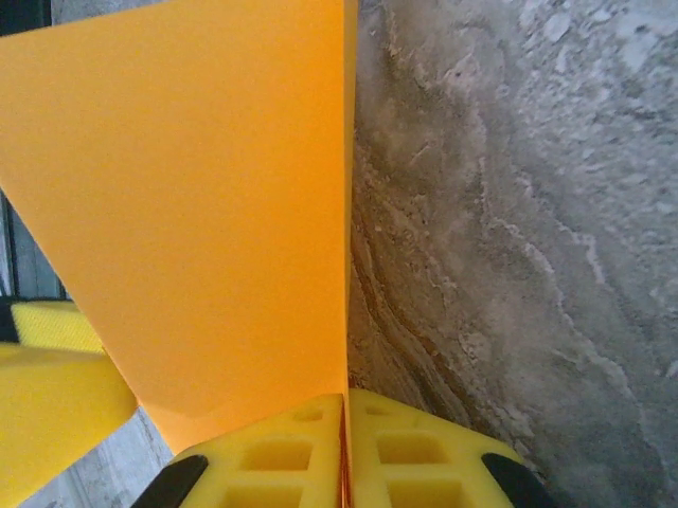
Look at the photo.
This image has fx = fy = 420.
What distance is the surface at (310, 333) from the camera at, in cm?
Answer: About 11.1 centimetres from the camera.
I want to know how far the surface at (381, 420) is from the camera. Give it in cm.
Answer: 7.4 centimetres or so.
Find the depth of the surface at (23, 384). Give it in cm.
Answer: The depth is 8.4 centimetres.
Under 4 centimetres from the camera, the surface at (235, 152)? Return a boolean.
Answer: False
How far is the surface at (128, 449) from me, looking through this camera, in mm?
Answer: It's roughly 297 millimetres from the lens.
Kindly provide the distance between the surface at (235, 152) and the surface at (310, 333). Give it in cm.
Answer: Straight line: 5.0 centimetres.
